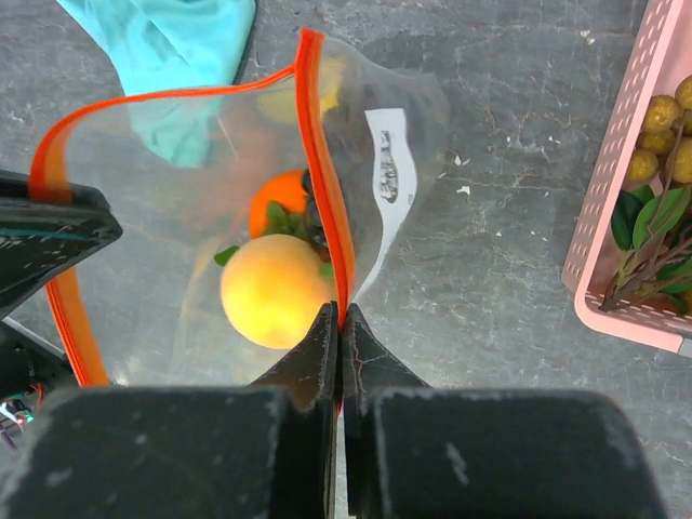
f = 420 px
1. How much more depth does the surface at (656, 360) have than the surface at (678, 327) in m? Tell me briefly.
Roughly 0.061 meters farther from the camera.
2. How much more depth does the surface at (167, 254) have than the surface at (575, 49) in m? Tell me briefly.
Roughly 0.113 meters farther from the camera.
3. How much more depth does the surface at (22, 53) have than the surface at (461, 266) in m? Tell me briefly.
Roughly 0.083 meters farther from the camera.
